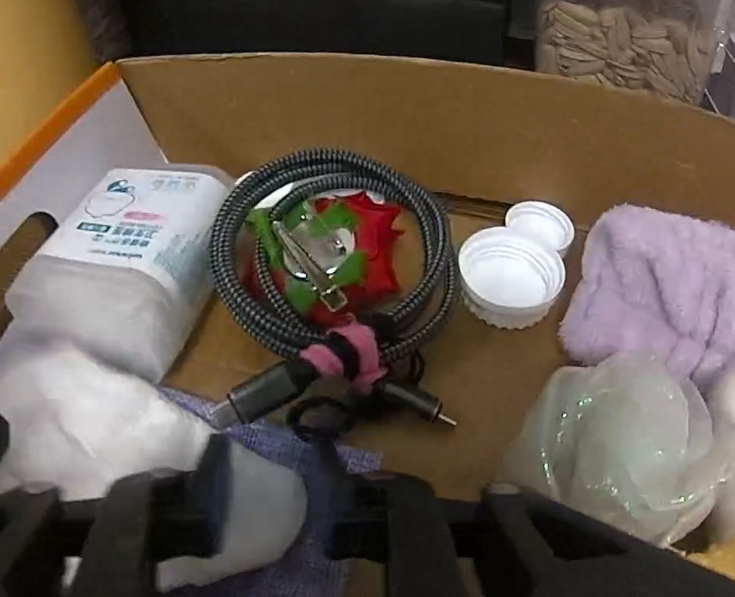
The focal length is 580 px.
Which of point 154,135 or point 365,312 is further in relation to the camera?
point 154,135

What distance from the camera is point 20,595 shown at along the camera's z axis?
0.058 meters

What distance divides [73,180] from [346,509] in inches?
7.52

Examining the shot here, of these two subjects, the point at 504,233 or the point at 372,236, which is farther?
the point at 504,233

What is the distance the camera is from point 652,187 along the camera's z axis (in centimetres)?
21.8

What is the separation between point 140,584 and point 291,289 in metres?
0.138

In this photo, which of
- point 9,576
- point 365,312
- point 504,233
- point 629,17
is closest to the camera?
point 9,576

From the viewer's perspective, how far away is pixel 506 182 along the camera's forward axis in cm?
23.8

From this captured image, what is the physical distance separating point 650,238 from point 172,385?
170 millimetres

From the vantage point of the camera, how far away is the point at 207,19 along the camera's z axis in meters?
0.327

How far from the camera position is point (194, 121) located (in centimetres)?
25.0

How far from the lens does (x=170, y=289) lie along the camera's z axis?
0.184 metres

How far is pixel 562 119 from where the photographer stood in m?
0.210

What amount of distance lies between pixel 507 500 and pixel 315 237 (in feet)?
0.427

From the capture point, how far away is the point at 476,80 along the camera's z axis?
0.209 meters

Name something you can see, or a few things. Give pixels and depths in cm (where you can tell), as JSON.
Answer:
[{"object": "white cloth", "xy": [91, 421]}, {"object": "coiled cable", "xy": [433, 250]}, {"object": "tissue pack", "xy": [138, 243], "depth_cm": 18.8}]

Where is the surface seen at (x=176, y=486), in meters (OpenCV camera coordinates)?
(-0.033, 0.033, 0.093)

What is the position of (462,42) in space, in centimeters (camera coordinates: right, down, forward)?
(5.6, -14.0, 29.4)
